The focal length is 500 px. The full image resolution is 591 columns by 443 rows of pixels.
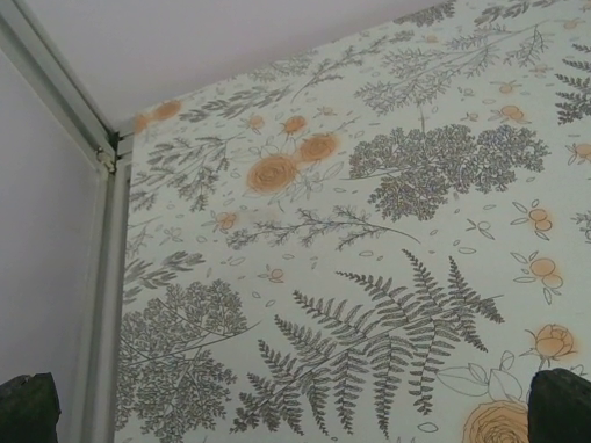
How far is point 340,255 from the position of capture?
12.66 inches

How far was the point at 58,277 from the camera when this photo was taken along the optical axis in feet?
1.276

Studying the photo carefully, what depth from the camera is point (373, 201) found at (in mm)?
342

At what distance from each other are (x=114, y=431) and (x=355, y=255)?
6.96 inches

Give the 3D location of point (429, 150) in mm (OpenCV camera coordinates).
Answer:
(94, -51, 358)

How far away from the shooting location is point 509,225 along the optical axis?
303 mm

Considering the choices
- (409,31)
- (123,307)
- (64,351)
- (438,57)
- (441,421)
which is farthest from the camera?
(409,31)

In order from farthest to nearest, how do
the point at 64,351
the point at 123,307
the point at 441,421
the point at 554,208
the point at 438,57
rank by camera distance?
the point at 438,57
the point at 64,351
the point at 123,307
the point at 554,208
the point at 441,421

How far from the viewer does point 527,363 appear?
25.0 centimetres

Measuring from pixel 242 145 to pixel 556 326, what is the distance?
26.5 centimetres

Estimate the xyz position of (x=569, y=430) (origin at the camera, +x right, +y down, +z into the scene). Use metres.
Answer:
(0.044, 0.034, 0.082)

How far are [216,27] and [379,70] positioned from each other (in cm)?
15.8

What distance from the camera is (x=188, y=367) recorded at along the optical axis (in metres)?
0.299

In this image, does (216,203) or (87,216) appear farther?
(87,216)

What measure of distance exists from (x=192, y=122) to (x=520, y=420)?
0.350 m

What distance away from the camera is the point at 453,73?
403 mm

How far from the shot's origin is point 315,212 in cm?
35.0

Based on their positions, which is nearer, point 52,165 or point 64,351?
point 64,351

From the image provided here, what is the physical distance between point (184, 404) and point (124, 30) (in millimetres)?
339

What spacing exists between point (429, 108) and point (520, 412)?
229 millimetres

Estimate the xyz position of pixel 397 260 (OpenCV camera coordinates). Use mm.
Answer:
(62, 24, 308)

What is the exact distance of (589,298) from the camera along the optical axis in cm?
26.2

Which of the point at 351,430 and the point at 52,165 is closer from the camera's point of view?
the point at 351,430
